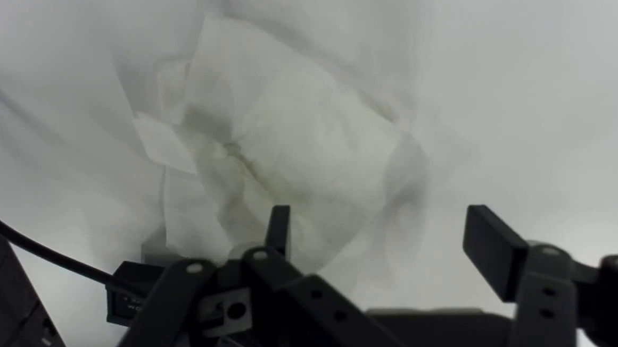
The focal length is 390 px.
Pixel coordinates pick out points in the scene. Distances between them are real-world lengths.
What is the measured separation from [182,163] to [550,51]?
0.618 ft

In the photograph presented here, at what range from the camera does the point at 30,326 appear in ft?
4.643

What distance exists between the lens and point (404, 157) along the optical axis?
7.82 inches

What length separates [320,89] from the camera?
18.8cm

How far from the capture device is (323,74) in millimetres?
185

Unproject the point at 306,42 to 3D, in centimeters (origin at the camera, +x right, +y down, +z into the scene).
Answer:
(-0.1, -6.0, 17.9)

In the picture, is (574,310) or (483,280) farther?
(483,280)

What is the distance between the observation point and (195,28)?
0.605ft

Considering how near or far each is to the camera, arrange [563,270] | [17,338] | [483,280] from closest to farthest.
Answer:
[563,270] → [483,280] → [17,338]

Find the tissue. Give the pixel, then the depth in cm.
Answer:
(312, 143), 20.2 cm

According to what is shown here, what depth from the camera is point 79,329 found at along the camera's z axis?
1.016 feet

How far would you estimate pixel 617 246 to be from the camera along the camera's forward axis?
8.18 inches

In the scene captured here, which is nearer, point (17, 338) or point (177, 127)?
point (177, 127)

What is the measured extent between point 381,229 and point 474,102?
3.32 inches

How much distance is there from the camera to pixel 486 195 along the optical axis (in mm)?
203

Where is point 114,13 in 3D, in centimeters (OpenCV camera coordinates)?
(-9.3, -7.7, 18.7)

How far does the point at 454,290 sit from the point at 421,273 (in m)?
0.024

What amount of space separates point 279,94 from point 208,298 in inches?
4.46
